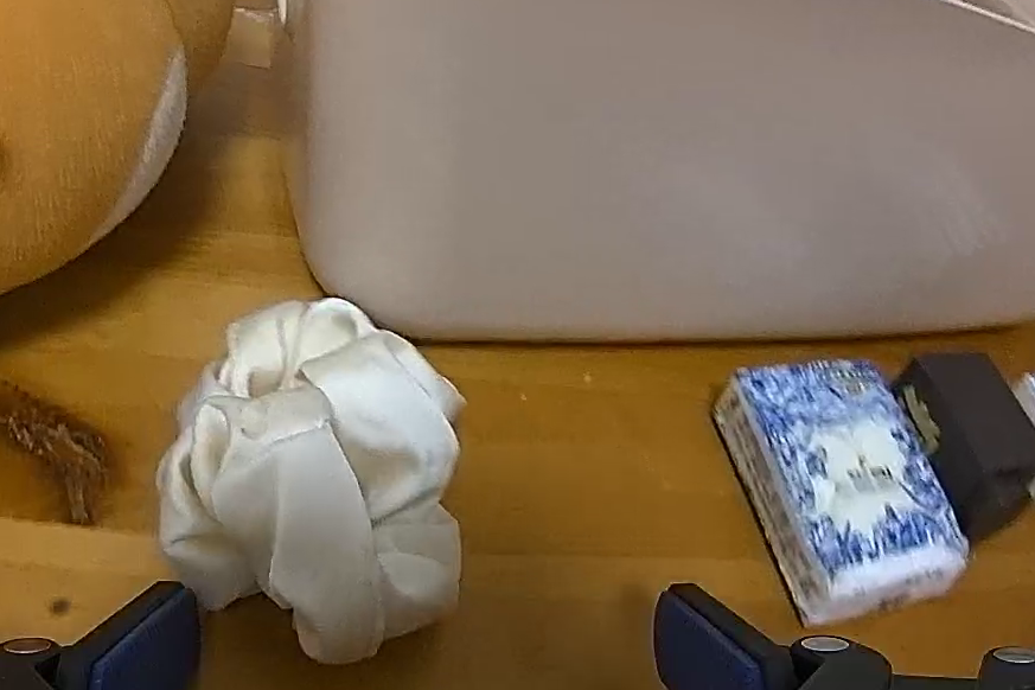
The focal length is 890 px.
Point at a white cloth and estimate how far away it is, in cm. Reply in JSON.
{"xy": [302, 479], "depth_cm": 13.0}
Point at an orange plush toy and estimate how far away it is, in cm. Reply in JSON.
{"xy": [0, 34], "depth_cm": 14.3}
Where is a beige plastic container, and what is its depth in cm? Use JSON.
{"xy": [586, 104], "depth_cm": 15.9}
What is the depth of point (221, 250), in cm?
23.3
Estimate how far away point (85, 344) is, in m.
0.204
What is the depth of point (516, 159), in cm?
16.9
